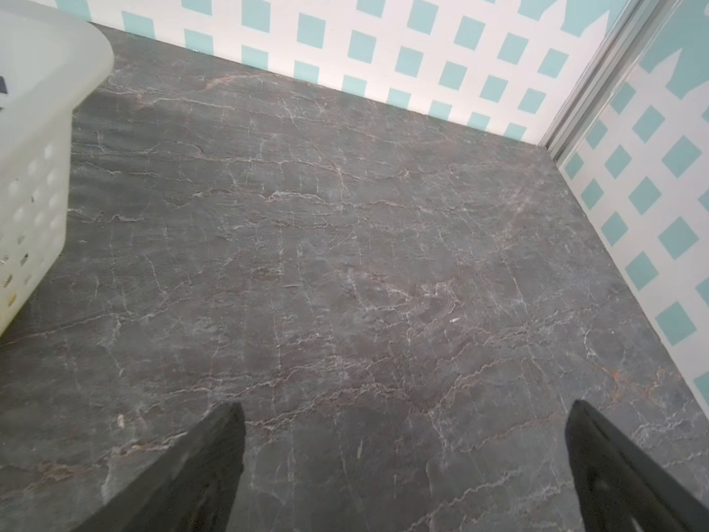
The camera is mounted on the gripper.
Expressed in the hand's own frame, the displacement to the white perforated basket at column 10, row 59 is 6.6 in to the left, 3.2 in up and 4.1 in forward.
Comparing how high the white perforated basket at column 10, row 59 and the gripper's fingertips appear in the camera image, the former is higher.
